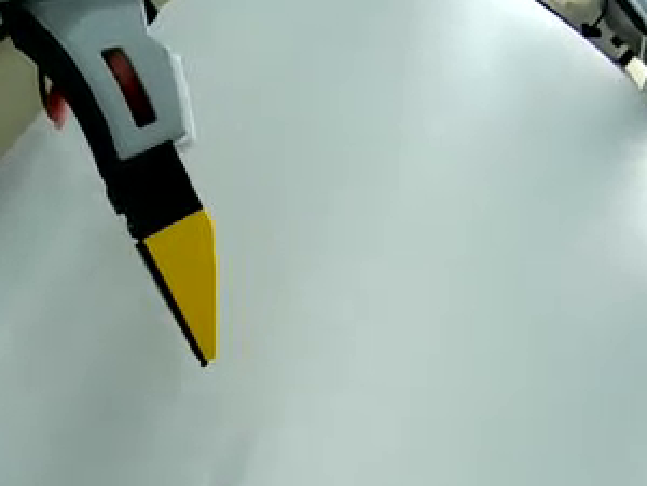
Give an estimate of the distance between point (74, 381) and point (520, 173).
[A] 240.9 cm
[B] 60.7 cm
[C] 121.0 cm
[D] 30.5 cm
D
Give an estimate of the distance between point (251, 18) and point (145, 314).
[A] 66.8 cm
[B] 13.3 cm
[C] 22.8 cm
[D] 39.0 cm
C
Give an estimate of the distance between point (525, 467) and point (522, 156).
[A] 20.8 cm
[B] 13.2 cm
A
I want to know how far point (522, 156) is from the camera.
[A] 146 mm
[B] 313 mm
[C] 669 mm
B
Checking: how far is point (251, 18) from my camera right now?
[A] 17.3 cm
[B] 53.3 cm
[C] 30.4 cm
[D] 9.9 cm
C
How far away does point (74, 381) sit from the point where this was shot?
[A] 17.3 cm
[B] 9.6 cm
A
